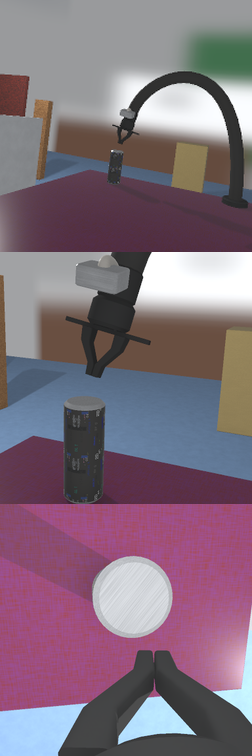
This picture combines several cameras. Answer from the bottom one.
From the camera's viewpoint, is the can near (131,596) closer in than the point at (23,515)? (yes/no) Yes
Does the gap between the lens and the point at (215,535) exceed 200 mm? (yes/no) Yes
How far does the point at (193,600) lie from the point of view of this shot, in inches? The depth is 11.3 in.
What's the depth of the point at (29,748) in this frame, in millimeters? It's about 1150 mm away.
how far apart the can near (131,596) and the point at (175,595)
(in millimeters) About 157 mm apart.
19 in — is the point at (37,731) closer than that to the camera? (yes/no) No
